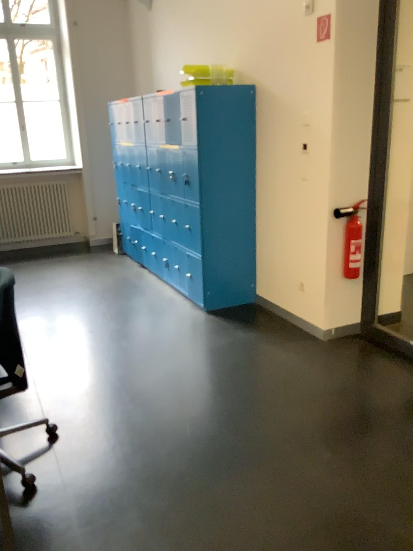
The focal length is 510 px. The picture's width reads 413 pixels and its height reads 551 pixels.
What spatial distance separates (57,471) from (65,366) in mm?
1092

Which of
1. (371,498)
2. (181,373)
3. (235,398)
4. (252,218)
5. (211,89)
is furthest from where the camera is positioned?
(252,218)

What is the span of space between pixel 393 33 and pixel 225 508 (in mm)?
2971

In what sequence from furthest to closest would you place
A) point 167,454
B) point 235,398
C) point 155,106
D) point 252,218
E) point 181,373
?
point 155,106 > point 252,218 > point 181,373 > point 235,398 > point 167,454

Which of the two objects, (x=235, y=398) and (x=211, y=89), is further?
(x=211, y=89)

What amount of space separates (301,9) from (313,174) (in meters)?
1.04

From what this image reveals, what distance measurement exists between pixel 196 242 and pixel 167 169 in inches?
29.2

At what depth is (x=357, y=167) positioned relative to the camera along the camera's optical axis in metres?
3.39

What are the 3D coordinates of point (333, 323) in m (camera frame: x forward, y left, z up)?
(3.65, -0.90, -0.34)

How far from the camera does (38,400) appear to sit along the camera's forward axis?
291cm

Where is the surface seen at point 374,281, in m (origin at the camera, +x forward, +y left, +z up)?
(3.69, -1.21, -0.04)

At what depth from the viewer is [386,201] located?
3.57 m

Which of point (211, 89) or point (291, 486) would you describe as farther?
point (211, 89)

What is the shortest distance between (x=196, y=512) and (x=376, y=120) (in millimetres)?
2615

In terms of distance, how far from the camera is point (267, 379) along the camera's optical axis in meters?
3.10

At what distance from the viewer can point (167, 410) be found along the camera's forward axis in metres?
2.78

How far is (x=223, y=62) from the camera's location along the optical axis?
429cm

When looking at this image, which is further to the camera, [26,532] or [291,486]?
[291,486]

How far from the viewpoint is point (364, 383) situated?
3001 mm

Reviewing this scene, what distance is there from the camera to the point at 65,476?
2261mm

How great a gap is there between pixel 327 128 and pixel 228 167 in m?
1.00

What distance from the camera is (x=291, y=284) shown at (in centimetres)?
390

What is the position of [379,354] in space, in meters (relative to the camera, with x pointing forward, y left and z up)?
(3.37, -1.14, -0.52)
